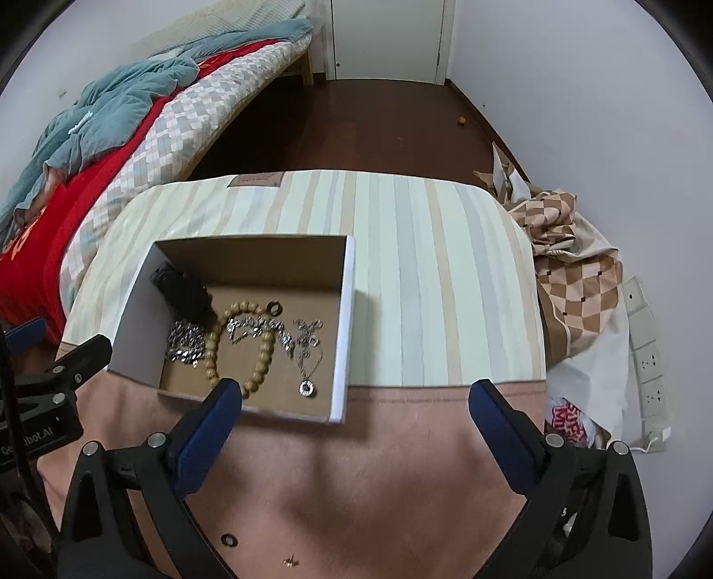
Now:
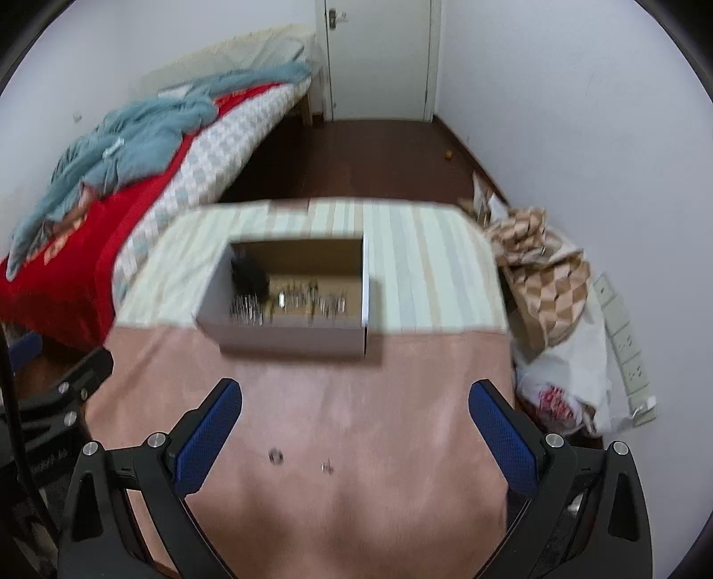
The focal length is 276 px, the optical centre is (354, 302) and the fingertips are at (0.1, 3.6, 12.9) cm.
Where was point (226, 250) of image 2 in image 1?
[151, 256]
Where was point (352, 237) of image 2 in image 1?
[333, 233]
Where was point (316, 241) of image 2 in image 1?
[281, 239]
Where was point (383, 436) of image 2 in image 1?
[364, 533]
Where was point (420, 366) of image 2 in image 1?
[425, 442]
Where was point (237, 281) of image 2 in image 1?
[171, 299]
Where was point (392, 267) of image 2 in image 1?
[395, 278]
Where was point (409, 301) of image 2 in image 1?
[416, 338]
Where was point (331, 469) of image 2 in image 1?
[296, 564]
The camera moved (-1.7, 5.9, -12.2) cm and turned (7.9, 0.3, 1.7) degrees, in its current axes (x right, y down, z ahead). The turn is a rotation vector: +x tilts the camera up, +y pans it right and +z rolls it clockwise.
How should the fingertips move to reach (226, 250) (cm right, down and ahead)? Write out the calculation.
Match in image 1: (151, 256)
Lens distortion: too large to triangulate
Depth ≈ 31.1 cm
Right of the camera ≈ -16.0 cm
Down from the camera ≈ -6.4 cm
From the fingertips = (right, down, depth) - fingertips = (-16.0, -6.4, 31.1) - (0.1, 3.6, 12.9) = (-16.1, -10.0, 18.2) cm
Is that point where the fingertips would close? no
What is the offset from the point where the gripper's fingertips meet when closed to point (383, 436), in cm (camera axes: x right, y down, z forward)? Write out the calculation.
Match in image 1: (364, 533)
Lens distortion: too large to triangulate
Depth ≈ 24.9 cm
Right of the camera ≈ 2.8 cm
Down from the camera ≈ 13.3 cm
From the fingertips = (right, down, depth) - fingertips = (2.8, 13.3, 24.9) - (0.1, 3.6, 12.9) = (2.7, 9.7, 12.0) cm
Is that point where the fingertips would close? no
